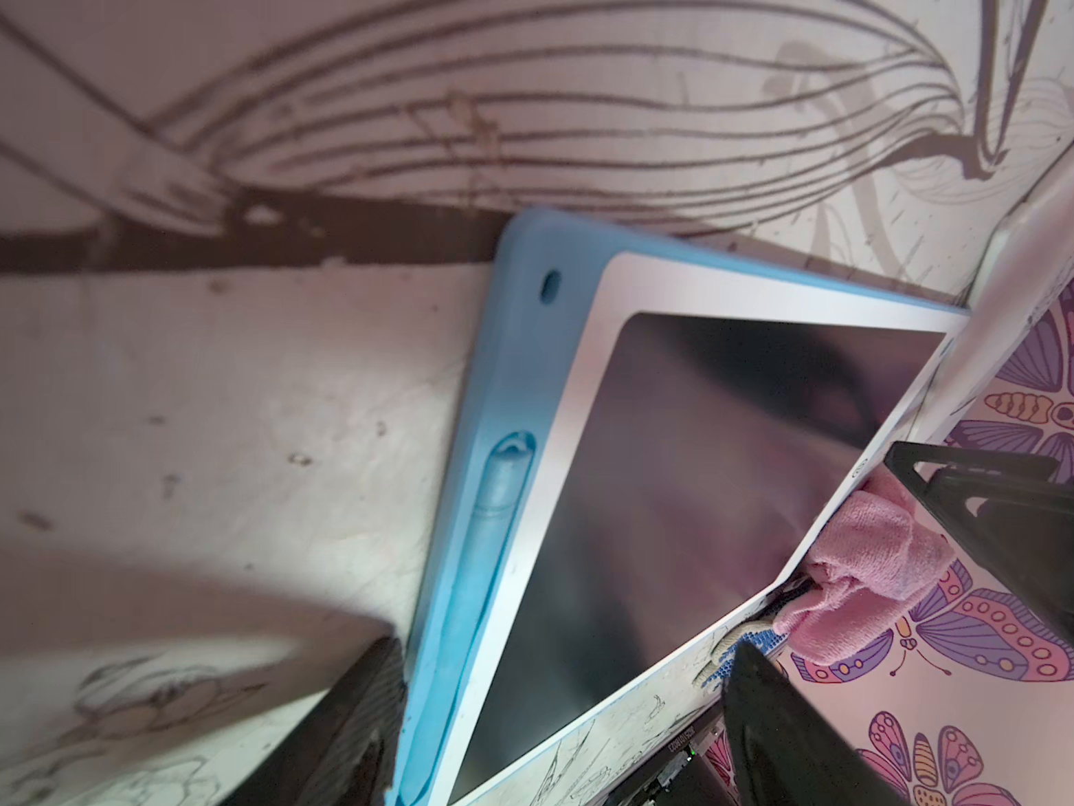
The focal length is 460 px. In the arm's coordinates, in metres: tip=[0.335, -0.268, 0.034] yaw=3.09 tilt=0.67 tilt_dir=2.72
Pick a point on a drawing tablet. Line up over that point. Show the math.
Drawing tablet: pixel (686, 397)
Where the gripper would land: (522, 599)
Error right in the image ~ 0.044 m
Error up in the image ~ 0.035 m
Image right, in the arm's axes = (cos(yaw), sin(yaw)) = (cos(3.09), sin(3.09)) = (-0.999, 0.052)
Image up, in the arm's axes = (-sin(yaw), cos(yaw)) = (-0.052, -0.999)
Move = error right * image right + error up * image up = 0.044 * (-0.999, 0.052) + 0.035 * (-0.052, -0.999) = (-0.046, -0.033) m
Goal = tip + move = (0.335, -0.268) + (-0.046, -0.033) = (0.289, -0.301) m
Distance to move = sqrt((-0.046)**2 + (-0.033)**2) = 0.057 m
Lined up before moving (within 0.02 m)? 0.057 >= 0.02, so no
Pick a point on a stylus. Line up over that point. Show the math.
Stylus: pixel (512, 454)
Where the gripper would land: (522, 599)
Error right in the image ~ 0.001 m
Error up in the image ~ 0.044 m
Image right, in the arm's axes = (cos(yaw), sin(yaw)) = (cos(3.09), sin(3.09)) = (-0.999, 0.052)
Image up, in the arm's axes = (-sin(yaw), cos(yaw)) = (-0.052, -0.999)
Move = error right * image right + error up * image up = 0.001 * (-0.999, 0.052) + 0.044 * (-0.052, -0.999) = (-0.003, -0.044) m
Goal = tip + move = (0.335, -0.268) + (-0.003, -0.044) = (0.332, -0.312) m
Distance to move = sqrt((-0.003)**2 + (-0.044)**2) = 0.044 m
Lined up before moving (within 0.02 m)? 0.044 >= 0.02, so no
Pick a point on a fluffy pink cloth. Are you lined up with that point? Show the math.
Fluffy pink cloth: pixel (879, 560)
Where the gripper would land: (522, 599)
Error right in the image ~ 0.245 m
Error up in the image ~ -0.173 m, ignoring height (the point only appears above the landing spot because of the viewpoint)
Image right, in the arm's axes = (cos(yaw), sin(yaw)) = (cos(3.09), sin(3.09)) = (-0.999, 0.052)
Image up, in the arm's axes = (-sin(yaw), cos(yaw)) = (-0.052, -0.999)
Move = error right * image right + error up * image up = 0.245 * (-0.999, 0.052) + (-0.173) * (-0.052, -0.999) = (-0.236, 0.186) m
Goal = tip + move = (0.335, -0.268) + (-0.236, 0.186) = (0.099, -0.082) m
Distance to move = sqrt((-0.236)**2 + 0.186**2) = 0.300 m
Lined up (within 0.02 m)? 0.300 >= 0.02, so no
